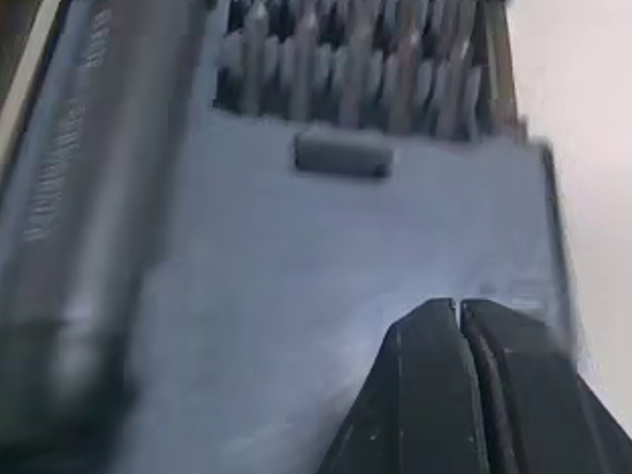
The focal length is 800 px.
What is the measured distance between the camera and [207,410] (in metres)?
0.097

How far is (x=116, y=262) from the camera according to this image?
0.102 metres

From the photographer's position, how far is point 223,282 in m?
0.108

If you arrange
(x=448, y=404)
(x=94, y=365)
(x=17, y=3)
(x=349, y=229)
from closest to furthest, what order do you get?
1. (x=448, y=404)
2. (x=94, y=365)
3. (x=349, y=229)
4. (x=17, y=3)

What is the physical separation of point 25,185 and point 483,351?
66 millimetres

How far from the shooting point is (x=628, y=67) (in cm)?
16.1

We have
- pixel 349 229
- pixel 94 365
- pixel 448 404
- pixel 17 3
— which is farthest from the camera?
pixel 17 3

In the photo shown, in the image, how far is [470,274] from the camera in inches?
4.47

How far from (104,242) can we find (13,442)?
0.026 metres

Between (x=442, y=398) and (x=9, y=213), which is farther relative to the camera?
(x=9, y=213)

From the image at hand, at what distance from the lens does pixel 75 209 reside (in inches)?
4.10

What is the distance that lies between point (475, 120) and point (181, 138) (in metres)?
0.048

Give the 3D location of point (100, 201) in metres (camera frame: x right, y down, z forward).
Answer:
(-0.027, -0.004, 0.105)

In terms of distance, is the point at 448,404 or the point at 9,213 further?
the point at 9,213

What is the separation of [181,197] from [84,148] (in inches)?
0.57

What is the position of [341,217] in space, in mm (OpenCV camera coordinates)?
(4, -3, 117)

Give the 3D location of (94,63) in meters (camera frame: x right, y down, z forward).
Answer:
(-0.032, -0.025, 0.120)

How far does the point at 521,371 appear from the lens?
71mm

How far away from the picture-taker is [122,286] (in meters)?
0.101

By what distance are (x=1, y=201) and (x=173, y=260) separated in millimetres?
26

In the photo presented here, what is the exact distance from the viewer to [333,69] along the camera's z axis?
0.132m

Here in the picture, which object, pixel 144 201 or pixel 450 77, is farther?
pixel 450 77

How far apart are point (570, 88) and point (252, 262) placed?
3.16 inches
